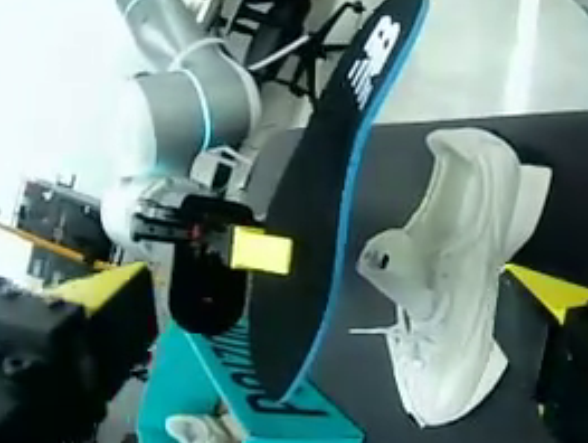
Prompt: Where along the depth axis is the spot at (x=546, y=108), counting from the camera? Reply in plain English.
Response: Roughly 123.5 cm from the viewpoint.

Prompt: Need depth of the spot at (x=390, y=23) from the camera. Reply in plain English.
Response: Roughly 25.1 cm from the viewpoint.

Prompt: closer to camera: the spot at (x=235, y=303) or the spot at (x=354, y=233)? Reply in plain English.
Response: Should be the spot at (x=235, y=303).

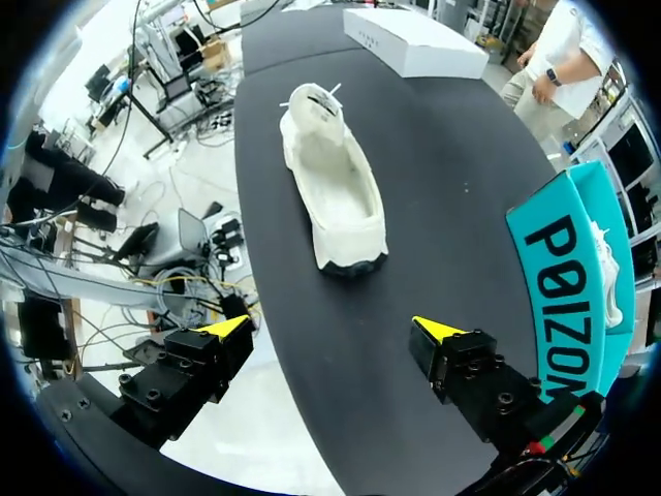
Prompt: Where along the depth axis is the shoe seen at (x=336, y=190), counting from the camera? Reply in plain English.
Response: Roughly 27.5 cm from the viewpoint.

Prompt: Need depth of the spot at (x=372, y=156) from the camera. Reply in plain English.
Response: Roughly 32.8 cm from the viewpoint.

Prompt: closer to camera: the spot at (x=475, y=168) or the spot at (x=345, y=370)? Reply in plain English.
Response: Should be the spot at (x=345, y=370).

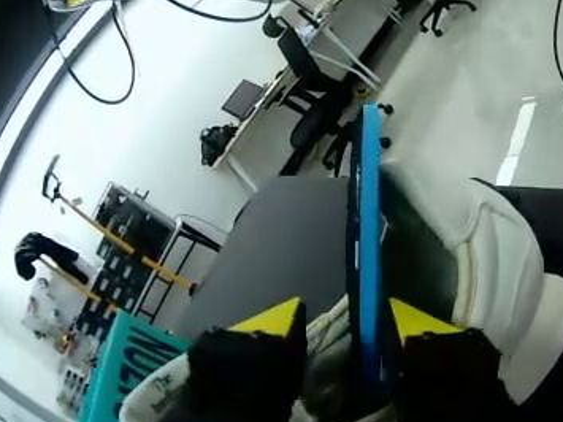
Prompt: Where along the depth axis is the shoe seen at (x=506, y=270), counting from the camera? Reply in plain English.
Response: Roughly 10.7 cm from the viewpoint.

Prompt: Need depth of the insole seen at (x=368, y=222) from the camera. Reply in plain English.
Response: Roughly 9.9 cm from the viewpoint.

Prompt: closer to camera: the spot at (x=270, y=192) or the spot at (x=305, y=122)? Reply in plain English.
Response: Should be the spot at (x=270, y=192).

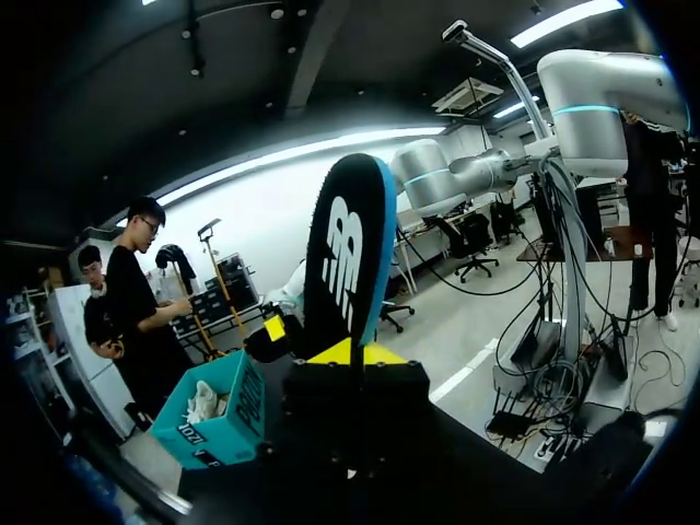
Prompt: Where along the depth axis is the spot at (x=283, y=96), counting from the camera? Reply in plain English.
Response: Roughly 265.3 cm from the viewpoint.

Prompt: Need depth of the spot at (x=421, y=93) from the camera. Reply in plain English.
Response: Roughly 398.1 cm from the viewpoint.

Prompt: closer to camera: the spot at (x=212, y=234) or the spot at (x=216, y=308)? Reply in plain English.
Response: Should be the spot at (x=212, y=234).

